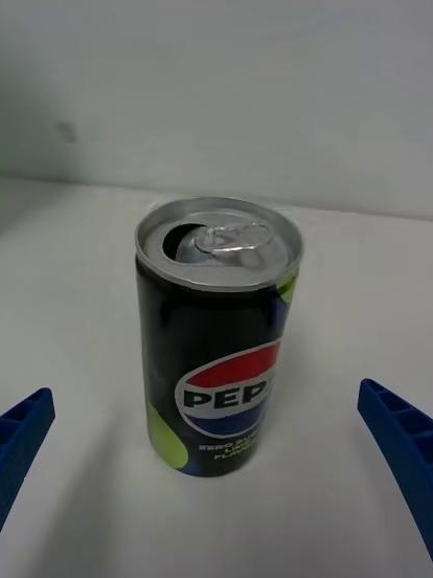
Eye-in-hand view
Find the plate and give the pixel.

This photo doesn't show any plate.

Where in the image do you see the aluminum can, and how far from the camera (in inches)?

[218, 333], 5 inches

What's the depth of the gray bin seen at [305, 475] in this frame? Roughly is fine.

The camera can't see the gray bin from here.

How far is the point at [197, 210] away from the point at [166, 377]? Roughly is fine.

About 2 inches apart.

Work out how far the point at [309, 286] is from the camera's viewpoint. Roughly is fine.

11 inches.

